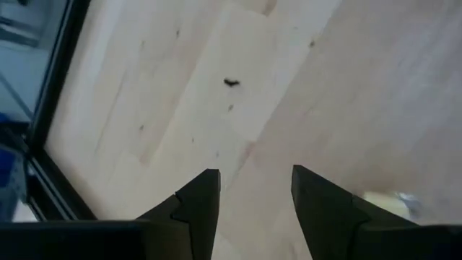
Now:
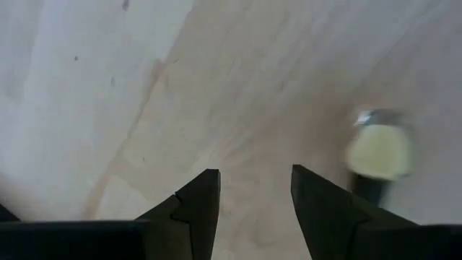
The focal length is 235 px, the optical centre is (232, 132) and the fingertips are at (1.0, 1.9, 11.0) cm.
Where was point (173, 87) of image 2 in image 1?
[259, 160]
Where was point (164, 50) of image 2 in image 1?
[255, 135]
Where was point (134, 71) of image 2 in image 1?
[232, 148]
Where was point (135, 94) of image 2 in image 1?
[231, 164]
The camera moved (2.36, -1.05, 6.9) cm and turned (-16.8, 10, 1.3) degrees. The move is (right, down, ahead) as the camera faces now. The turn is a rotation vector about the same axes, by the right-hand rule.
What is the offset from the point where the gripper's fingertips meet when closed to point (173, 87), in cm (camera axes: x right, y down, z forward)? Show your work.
Match in image 1: (259, 160)
Lens distortion: small
Corrected for the turn = (259, 160) rotated by (16.8, -10, -1.3) degrees = (217, 90)
Shift in x = 217 - 173 = 44 px
Pixels from centre = 217 - 232 = -15 px
Depth = (focal length × move right - pixels from centre × move ahead) / shift = (235 × 2.36 - (-15) × 6.9) / 44 = (554.6 - (-103.5)) / 44 = 658.1 / 44 = 15.0 cm
Right of the camera = (x - centre x) × depth / focal length = (173 - 232) × 15.0 / 235 = -3.8 cm
Down from the camera = (y - centre y) × depth / focal length = (87 - 132) × 15.0 / 235 = -2.9 cm
From the fingertips = (right, down, depth) - fingertips = (-3.8, -2.9, 15.0) - (1.0, 1.9, 11.0) = (-4.8, -4.8, 4.0) cm
If I closed now, would that point be between the fingertips? no
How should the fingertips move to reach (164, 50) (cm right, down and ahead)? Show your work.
Match in image 1: (255, 135)
Lens distortion: small
Corrected for the turn = (255, 135) rotated by (16.8, -10, -1.3) degrees = (213, 64)
Shift in x = 213 - 164 = 49 px
Pixels from centre = 213 - 232 = -19 px
Depth = (focal length × move right - pixels from centre × move ahead) / shift = (235 × 2.36 - (-19) × 6.9) / 49 = (554.6 - (-131.1)) / 49 = 685.7 / 49 = 14.0 cm
Right of the camera = (x - centre x) × depth / focal length = (164 - 232) × 14.0 / 235 = -4.1 cm
Down from the camera = (y - centre y) × depth / focal length = (50 - 132) × 14.0 / 235 = -4.9 cm
From the fingertips = (right, down, depth) - fingertips = (-4.1, -4.9, 14.0) - (1.0, 1.9, 11.0) = (-5.1, -6.8, 3.0) cm
If I closed now, would that point be between the fingertips? no
